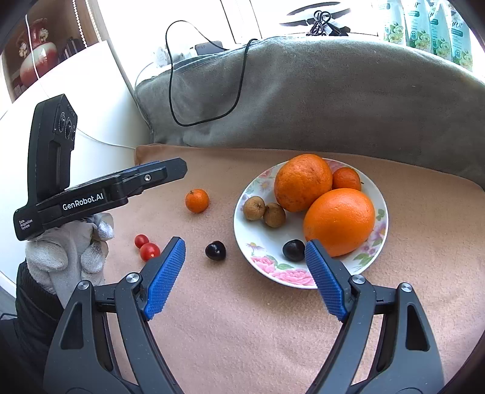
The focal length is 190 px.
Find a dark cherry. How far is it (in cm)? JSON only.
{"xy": [293, 250], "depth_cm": 18.0}
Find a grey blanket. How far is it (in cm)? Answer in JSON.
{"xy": [318, 97], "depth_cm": 20.4}
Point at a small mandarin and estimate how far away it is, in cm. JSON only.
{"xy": [346, 179], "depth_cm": 18.7}
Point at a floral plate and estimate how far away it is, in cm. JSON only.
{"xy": [382, 212], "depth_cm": 16.4}
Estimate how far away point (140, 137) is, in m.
0.457
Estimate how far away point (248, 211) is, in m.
0.207
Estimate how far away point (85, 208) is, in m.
0.087
